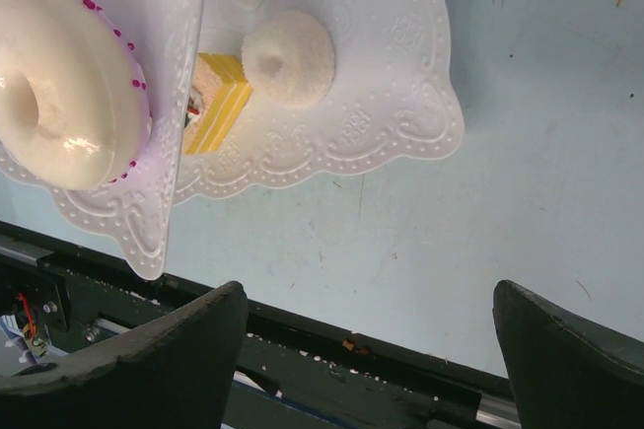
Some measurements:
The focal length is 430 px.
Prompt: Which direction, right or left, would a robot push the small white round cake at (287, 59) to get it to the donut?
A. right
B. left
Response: B.

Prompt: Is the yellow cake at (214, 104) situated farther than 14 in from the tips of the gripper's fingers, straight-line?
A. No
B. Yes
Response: A.

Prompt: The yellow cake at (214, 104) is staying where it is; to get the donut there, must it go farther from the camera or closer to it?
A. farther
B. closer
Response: A.

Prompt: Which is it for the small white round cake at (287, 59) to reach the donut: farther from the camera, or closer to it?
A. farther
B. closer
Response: B.

